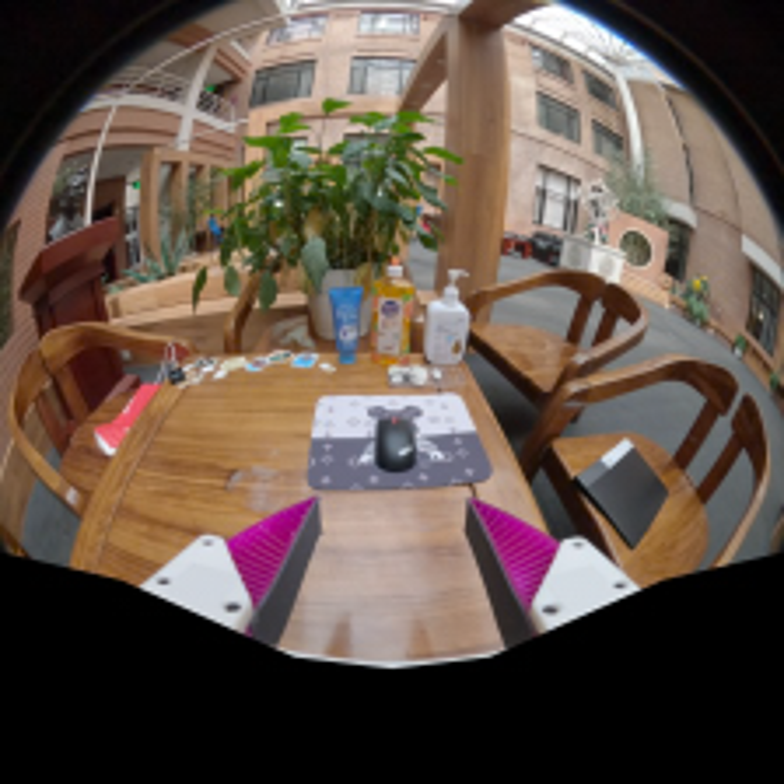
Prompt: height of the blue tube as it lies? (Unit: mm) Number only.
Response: 146

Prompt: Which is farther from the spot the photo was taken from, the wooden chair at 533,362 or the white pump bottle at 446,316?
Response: wooden chair

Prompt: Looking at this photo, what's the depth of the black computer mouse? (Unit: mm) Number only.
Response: 421

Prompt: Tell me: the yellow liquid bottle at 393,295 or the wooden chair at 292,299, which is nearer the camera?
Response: yellow liquid bottle

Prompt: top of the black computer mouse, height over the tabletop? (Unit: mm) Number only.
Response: 23

